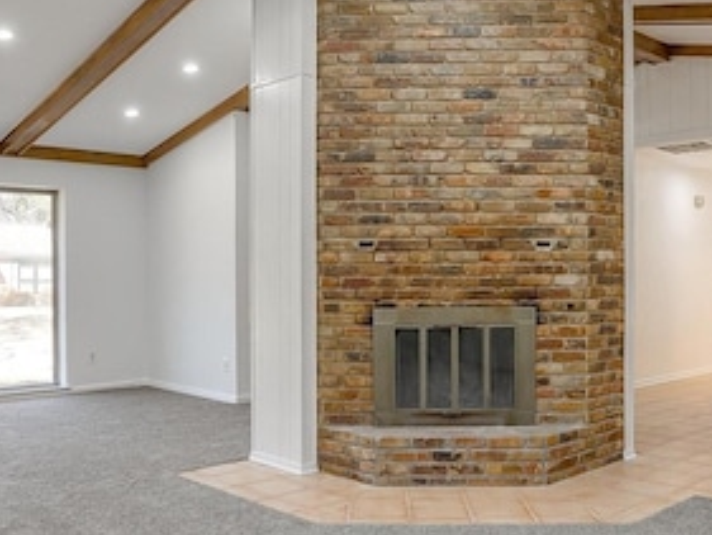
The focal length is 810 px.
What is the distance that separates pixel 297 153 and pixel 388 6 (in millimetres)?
1022

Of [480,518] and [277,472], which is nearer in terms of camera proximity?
[480,518]

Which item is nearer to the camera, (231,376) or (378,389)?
(378,389)

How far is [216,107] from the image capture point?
316 inches

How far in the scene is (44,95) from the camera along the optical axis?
718cm

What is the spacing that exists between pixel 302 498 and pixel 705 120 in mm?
5369

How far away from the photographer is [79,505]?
4339 mm

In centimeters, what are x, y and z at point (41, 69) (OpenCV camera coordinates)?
(-256, -160, 666)

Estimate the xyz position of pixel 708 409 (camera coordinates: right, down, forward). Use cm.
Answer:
(310, 126, 718)

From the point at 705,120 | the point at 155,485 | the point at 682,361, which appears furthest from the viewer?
the point at 682,361

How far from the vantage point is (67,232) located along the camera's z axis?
870 centimetres

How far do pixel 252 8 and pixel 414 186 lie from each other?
71.1 inches

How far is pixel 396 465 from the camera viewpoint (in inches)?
183

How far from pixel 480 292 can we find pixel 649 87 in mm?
4183

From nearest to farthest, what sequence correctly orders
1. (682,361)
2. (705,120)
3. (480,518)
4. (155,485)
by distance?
(480,518) → (155,485) → (705,120) → (682,361)

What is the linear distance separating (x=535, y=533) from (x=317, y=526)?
104 centimetres

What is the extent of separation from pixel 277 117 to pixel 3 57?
2660mm

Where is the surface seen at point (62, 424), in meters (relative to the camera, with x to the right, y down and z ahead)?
(-2.47, 1.32, 6.76)

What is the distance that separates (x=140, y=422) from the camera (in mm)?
6862

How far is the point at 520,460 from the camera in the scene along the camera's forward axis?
183 inches

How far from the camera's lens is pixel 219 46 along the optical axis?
21.7ft

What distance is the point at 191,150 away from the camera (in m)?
8.63

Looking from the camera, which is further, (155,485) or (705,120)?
(705,120)
